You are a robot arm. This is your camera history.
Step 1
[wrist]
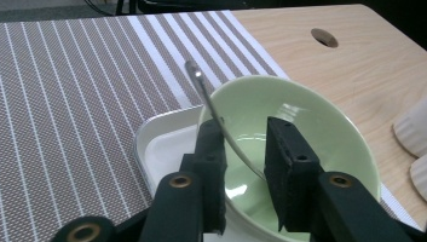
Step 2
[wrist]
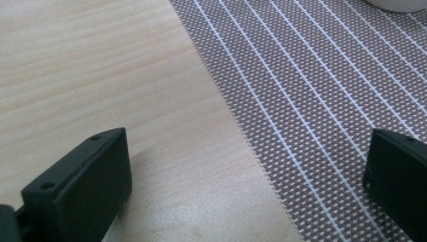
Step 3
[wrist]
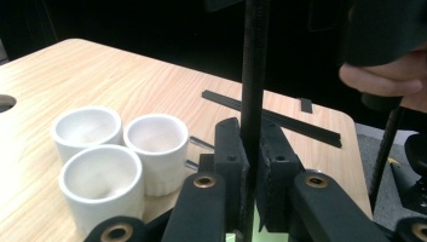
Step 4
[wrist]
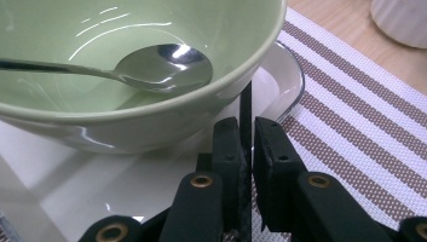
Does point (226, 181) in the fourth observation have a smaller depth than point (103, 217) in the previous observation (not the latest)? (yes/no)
yes
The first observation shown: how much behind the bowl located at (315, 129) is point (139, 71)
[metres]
~0.051 m
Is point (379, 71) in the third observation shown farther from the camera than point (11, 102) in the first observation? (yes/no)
no
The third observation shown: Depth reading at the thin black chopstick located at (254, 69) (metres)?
~0.077 m
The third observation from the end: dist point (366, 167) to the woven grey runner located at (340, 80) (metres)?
~0.045 m
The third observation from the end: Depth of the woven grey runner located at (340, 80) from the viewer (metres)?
~0.119 m
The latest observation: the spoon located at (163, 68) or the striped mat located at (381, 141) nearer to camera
the spoon
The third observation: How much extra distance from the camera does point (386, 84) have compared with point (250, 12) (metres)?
~0.081 m
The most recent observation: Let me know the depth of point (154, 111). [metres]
~0.066 m
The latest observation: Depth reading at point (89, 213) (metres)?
~0.115 m
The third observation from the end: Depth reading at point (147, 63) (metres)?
~0.127 m
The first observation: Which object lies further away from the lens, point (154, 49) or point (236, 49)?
point (236, 49)
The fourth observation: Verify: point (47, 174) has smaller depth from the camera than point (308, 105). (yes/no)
yes
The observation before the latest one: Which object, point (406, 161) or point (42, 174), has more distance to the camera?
point (406, 161)
